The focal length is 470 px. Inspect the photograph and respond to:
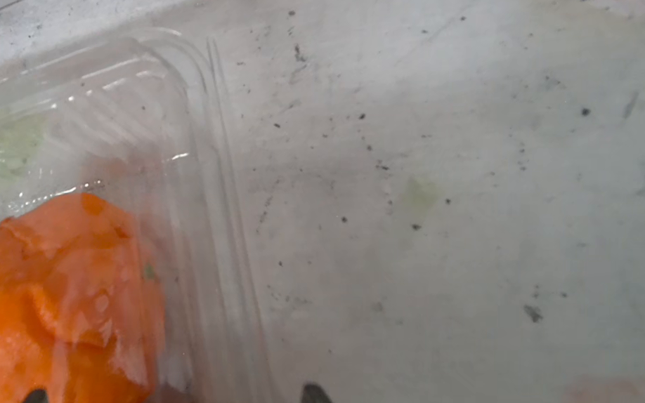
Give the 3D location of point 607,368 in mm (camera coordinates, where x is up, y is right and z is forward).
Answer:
(-38, 67, 155)

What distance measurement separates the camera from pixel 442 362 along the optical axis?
0.155m

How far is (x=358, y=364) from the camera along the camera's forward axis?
15.6 centimetres

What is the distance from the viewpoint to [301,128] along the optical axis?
164mm

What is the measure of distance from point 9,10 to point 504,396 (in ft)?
0.735

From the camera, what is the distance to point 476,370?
0.509 feet

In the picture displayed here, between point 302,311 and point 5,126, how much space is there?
138mm

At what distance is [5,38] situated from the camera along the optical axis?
0.175 meters

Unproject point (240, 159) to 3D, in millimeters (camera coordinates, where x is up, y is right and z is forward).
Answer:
(13, -29, 164)

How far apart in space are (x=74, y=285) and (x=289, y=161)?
0.257 feet

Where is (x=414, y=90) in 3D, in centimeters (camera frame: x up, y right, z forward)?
(3.3, 2.7, 16.4)

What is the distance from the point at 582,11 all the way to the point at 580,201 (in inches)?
2.07

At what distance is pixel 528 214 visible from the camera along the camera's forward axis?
0.522ft

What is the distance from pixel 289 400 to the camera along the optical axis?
156 mm

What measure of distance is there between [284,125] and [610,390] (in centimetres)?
10.5

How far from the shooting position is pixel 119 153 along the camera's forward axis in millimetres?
166

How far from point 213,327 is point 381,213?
64 millimetres

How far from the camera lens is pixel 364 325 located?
0.157 m
